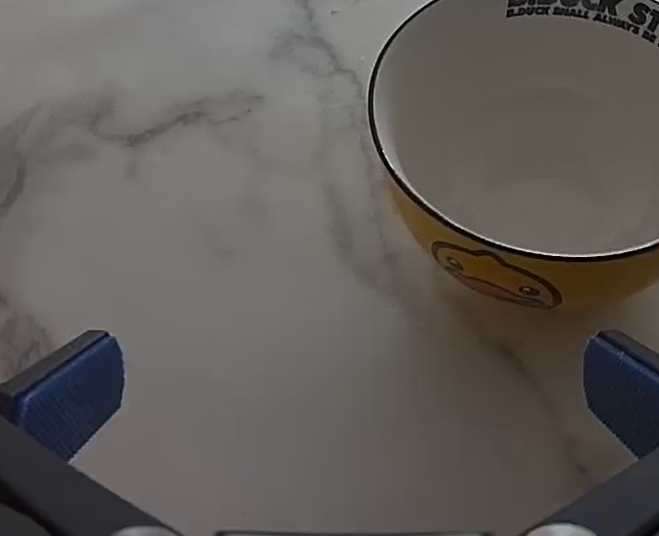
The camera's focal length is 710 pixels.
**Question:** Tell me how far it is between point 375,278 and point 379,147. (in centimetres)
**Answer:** 7 cm.

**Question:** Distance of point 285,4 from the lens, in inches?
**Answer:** 13 in.

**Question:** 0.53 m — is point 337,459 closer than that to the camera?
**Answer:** Yes.

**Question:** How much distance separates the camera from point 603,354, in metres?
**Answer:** 0.13 m.

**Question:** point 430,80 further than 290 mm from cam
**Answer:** No.

